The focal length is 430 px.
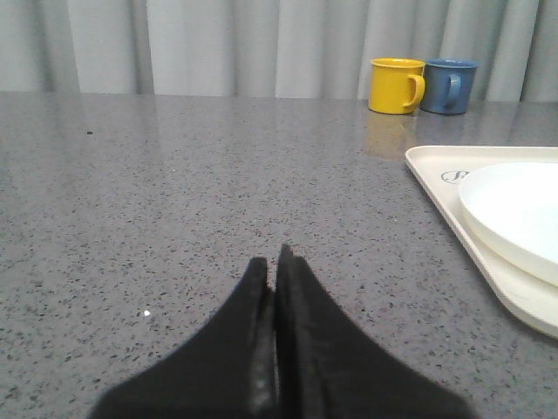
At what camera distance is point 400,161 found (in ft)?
1.456

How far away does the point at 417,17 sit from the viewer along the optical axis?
674mm

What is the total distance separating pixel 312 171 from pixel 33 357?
275mm

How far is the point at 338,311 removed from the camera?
0.084 meters

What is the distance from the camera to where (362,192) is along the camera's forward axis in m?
0.369

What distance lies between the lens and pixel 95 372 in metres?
0.191

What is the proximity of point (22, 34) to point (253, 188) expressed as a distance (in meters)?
0.522

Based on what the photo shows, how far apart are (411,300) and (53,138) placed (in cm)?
43.7

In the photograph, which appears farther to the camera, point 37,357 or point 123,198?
point 123,198

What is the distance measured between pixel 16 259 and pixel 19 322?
0.065 m

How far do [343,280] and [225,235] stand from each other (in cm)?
9.2

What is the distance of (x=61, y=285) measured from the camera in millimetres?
247

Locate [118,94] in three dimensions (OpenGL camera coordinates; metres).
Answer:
(-0.268, 0.158, -0.713)

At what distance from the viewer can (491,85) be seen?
27.92 inches

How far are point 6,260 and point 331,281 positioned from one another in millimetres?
202

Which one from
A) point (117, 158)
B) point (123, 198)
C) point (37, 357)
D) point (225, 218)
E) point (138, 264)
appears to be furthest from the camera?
point (117, 158)

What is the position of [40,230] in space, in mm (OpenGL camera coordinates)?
(-169, -28, -305)

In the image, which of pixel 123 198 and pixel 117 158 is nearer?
pixel 123 198

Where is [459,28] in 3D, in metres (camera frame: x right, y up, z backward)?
(0.277, 0.248, -0.663)

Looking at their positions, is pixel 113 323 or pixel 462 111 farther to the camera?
pixel 462 111

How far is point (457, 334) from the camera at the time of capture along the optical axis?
21.6cm

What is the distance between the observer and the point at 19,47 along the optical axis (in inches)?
26.25

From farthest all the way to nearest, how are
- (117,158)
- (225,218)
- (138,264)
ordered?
(117,158) → (225,218) → (138,264)
